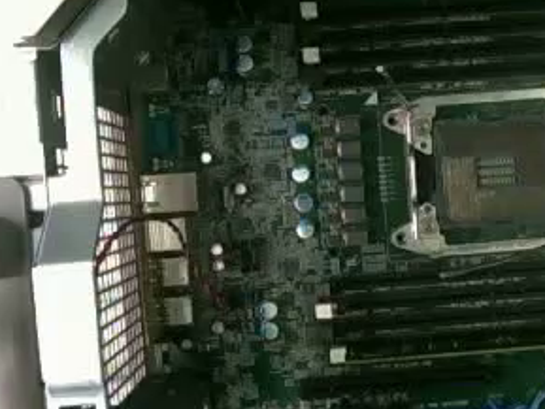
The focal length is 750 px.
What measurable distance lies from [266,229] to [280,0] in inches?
4.21

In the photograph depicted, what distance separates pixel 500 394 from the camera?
13.71 inches

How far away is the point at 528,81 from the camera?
344 mm

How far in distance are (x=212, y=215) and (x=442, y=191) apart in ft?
0.358

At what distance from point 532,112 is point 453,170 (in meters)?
0.047

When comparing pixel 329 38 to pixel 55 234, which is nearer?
pixel 55 234

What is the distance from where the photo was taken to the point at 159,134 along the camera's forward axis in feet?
1.146

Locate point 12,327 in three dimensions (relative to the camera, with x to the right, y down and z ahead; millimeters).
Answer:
(-128, 61, 377)

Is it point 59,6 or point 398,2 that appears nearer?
point 59,6

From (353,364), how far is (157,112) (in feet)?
0.492

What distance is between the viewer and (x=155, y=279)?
33.9 cm

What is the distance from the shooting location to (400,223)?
0.349m

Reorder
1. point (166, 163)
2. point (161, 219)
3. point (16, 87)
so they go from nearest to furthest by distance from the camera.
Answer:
point (161, 219)
point (166, 163)
point (16, 87)

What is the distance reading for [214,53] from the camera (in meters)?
0.354

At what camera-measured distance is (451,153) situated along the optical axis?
0.345 metres

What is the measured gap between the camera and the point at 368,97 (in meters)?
0.350

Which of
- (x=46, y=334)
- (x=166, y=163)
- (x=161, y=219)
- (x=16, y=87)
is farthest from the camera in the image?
(x=16, y=87)

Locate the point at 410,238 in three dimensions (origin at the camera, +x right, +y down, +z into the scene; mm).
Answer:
(66, 16, 349)

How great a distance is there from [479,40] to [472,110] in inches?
1.30

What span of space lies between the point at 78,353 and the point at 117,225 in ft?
0.281

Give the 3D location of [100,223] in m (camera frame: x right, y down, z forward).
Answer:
(-0.049, 0.005, 0.217)

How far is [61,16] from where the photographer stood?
21.4 cm

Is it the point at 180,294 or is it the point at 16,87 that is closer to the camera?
the point at 180,294
